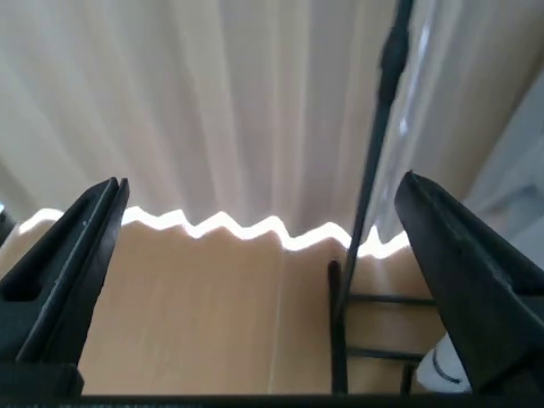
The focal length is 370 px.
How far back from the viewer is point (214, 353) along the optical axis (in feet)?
3.490

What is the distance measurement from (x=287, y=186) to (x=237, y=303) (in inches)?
15.51

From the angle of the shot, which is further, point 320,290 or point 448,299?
point 320,290

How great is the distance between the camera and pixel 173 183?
1.146 metres

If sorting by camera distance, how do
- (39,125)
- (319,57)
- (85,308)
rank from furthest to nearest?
(39,125), (319,57), (85,308)

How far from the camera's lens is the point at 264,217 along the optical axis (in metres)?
1.238

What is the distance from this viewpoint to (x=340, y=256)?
4.007ft

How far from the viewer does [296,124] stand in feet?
3.025

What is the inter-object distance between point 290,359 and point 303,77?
2.472ft

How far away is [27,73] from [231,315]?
2.850ft

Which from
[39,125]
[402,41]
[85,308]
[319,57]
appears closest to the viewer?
[85,308]

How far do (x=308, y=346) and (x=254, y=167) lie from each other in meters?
0.536

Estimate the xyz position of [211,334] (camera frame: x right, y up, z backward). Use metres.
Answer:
(-0.184, -0.393, -1.091)

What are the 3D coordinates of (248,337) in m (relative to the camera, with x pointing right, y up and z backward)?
(-0.071, -0.394, -1.089)

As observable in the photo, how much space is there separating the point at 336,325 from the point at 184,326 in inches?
17.94

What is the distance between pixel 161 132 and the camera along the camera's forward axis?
97.1 cm

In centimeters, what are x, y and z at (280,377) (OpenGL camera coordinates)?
(2.1, -48.1, -102.4)

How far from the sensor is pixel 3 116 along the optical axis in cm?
98.2

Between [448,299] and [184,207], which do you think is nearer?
[448,299]

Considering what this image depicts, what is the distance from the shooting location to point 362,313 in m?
1.136

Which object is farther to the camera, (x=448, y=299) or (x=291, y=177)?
(x=291, y=177)

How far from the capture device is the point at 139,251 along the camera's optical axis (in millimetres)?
1268

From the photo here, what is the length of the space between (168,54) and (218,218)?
0.627 m
